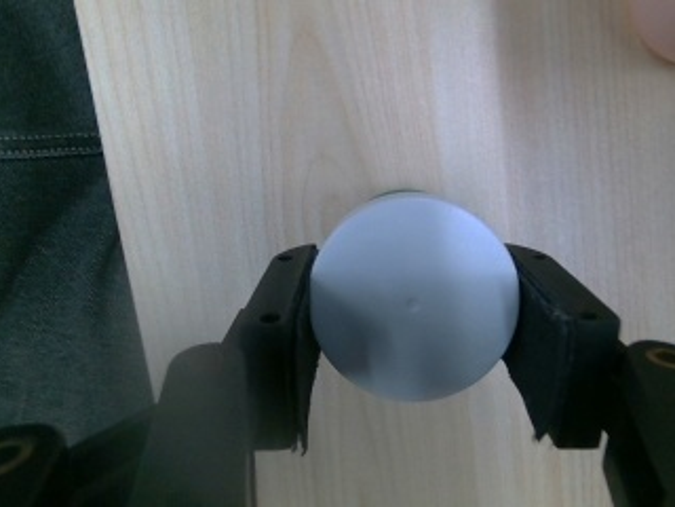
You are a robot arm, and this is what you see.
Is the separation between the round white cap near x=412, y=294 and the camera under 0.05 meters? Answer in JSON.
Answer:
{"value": false}
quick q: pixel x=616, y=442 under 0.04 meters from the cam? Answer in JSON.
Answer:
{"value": false}
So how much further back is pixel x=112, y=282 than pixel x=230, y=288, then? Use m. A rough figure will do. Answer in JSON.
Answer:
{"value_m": 0.08}
